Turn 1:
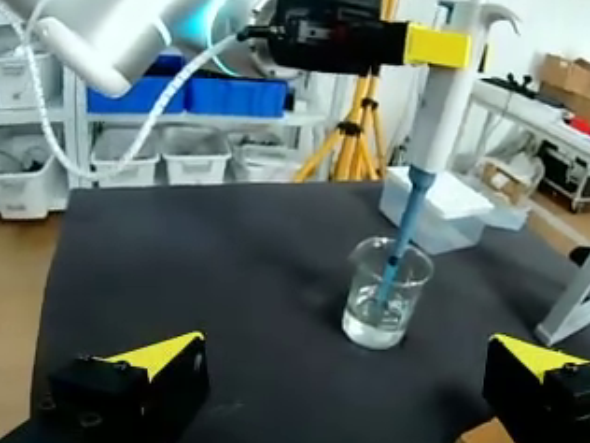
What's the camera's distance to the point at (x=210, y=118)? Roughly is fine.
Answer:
About 1.6 metres
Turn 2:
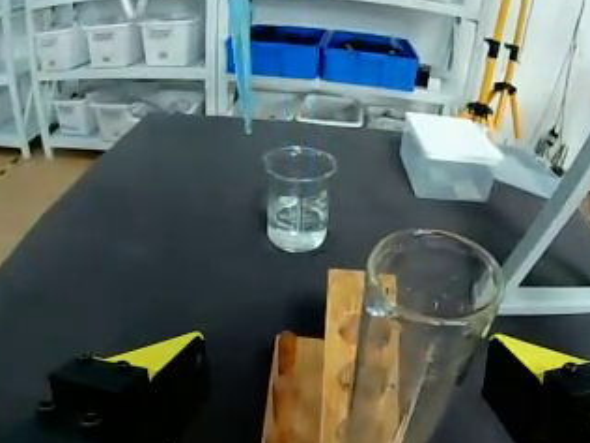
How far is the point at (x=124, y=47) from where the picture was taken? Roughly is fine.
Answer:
About 1.7 metres
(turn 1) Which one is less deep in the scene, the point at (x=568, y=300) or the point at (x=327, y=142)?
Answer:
The point at (x=568, y=300)
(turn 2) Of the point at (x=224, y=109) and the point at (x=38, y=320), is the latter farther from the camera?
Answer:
No
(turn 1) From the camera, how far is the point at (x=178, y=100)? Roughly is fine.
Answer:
About 1.5 metres
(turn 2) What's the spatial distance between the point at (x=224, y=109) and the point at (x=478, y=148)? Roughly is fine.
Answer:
About 1.6 metres
